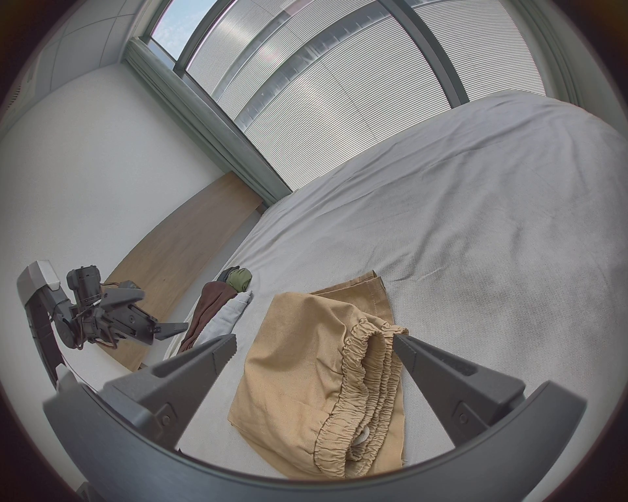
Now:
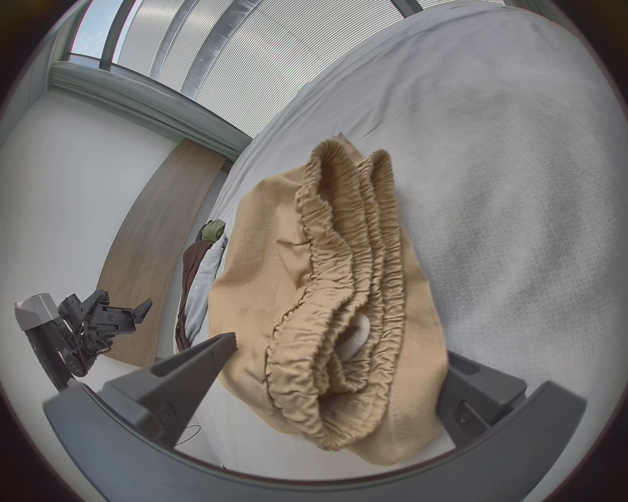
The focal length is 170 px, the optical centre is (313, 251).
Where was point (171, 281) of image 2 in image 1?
[180, 300]
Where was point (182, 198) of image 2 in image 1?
[213, 226]
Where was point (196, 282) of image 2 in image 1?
[213, 323]
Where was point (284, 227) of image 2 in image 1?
[324, 351]
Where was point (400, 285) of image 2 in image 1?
[390, 415]
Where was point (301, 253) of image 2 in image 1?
[335, 378]
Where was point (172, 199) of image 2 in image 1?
[204, 225]
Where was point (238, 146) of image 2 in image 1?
[276, 193]
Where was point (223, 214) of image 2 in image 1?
[250, 263]
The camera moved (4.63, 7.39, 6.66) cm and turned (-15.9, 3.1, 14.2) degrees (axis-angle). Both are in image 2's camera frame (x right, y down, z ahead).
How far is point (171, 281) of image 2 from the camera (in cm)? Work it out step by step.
Match in image 1: (180, 300)
Lens distortion: too large to triangulate
Depth: about 75.0 cm
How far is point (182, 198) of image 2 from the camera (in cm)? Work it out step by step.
Match in image 1: (213, 226)
Lens distortion: too large to triangulate
Depth: about 89.2 cm
